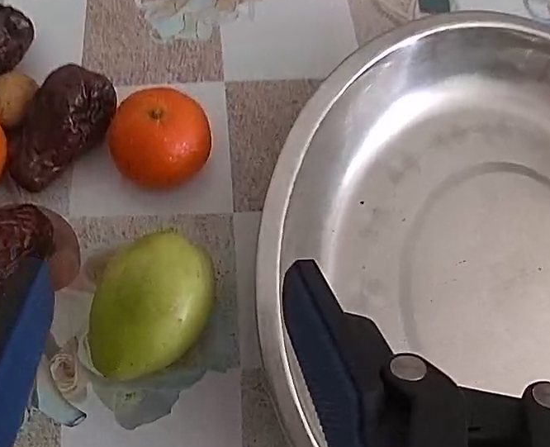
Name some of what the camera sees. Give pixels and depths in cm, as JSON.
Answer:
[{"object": "small tan fruit", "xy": [11, 98], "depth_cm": 18.0}]

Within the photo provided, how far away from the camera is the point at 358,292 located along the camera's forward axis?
19.7 cm

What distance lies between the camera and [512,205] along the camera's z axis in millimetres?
217

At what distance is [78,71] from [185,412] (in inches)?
5.41

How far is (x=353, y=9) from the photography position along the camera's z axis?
0.777ft

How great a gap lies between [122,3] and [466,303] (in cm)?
21.1

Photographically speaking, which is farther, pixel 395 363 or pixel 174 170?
pixel 174 170

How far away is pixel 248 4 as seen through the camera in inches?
9.09

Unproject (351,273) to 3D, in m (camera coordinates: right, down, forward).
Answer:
(0.030, 0.020, 0.199)

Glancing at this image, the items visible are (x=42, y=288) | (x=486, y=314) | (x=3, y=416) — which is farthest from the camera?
(x=486, y=314)

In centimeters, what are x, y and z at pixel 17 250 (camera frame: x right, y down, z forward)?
(-8.9, 1.2, 16.3)

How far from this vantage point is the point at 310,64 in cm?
22.6

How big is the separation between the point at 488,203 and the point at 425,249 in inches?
1.55

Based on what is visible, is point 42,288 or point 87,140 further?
point 87,140

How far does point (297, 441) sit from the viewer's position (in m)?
0.147

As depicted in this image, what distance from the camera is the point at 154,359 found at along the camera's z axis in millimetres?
157

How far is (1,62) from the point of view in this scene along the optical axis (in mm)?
186

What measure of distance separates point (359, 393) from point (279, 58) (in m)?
0.178
